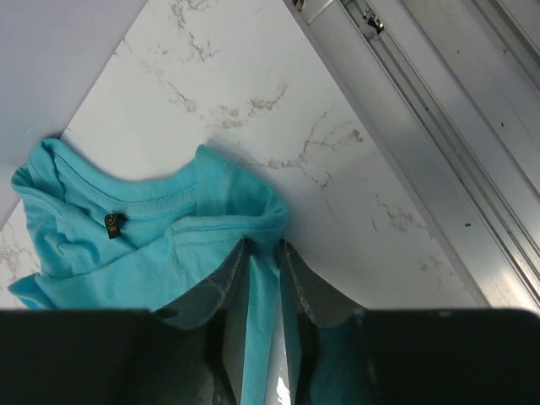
Is it more than 9.7 cm in a straight line from the gripper's fingertips to the cloth located at (186,217)? Format: JSON Answer: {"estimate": false}
For the gripper to distance itself from the small black label located at (113,219), does it need to move left or right? Format: JSON Answer: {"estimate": "right"}
Would a 2 cm advance along the gripper axis leave the fingertips short of the level of the small black label located at (113,219)? Format: JSON Answer: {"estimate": true}
